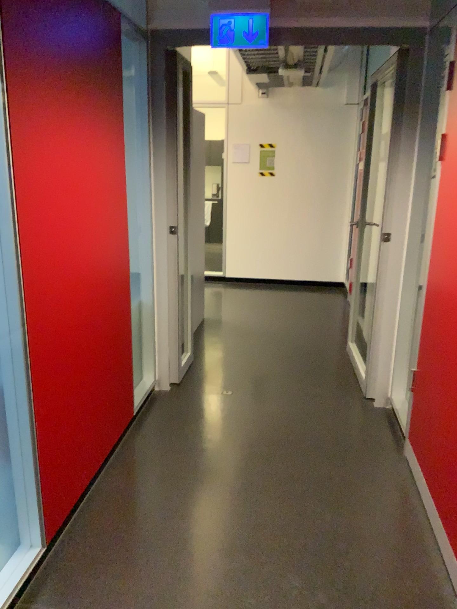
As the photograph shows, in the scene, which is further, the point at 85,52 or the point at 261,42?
the point at 261,42

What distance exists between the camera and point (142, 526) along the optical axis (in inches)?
83.6

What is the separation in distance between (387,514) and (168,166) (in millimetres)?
2230

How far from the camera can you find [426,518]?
2154 mm

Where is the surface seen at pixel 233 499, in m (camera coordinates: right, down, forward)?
(0.03, 0.91, 2.30)

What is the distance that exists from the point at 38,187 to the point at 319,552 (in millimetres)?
1716

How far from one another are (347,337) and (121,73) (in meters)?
2.61

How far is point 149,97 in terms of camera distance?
9.64 ft

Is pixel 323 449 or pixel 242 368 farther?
pixel 242 368

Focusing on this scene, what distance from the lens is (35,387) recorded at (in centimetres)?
177

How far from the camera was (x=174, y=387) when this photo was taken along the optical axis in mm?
3432

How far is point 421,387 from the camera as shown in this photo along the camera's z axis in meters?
2.41

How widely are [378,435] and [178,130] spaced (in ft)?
7.10

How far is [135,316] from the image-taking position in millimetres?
2840

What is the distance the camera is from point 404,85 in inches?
111

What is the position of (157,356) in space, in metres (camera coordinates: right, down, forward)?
(-0.44, 0.37, 3.15)

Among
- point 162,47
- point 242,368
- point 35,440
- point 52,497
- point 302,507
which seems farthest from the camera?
point 242,368

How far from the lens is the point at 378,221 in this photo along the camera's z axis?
311cm

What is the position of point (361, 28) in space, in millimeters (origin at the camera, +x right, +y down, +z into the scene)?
(716, -1437, 2717)

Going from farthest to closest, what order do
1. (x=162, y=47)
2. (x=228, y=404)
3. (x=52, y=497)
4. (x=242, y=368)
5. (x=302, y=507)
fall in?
1. (x=242, y=368)
2. (x=228, y=404)
3. (x=162, y=47)
4. (x=302, y=507)
5. (x=52, y=497)

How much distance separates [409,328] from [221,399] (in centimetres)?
125

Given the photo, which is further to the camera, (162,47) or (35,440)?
(162,47)

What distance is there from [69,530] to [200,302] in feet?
8.34
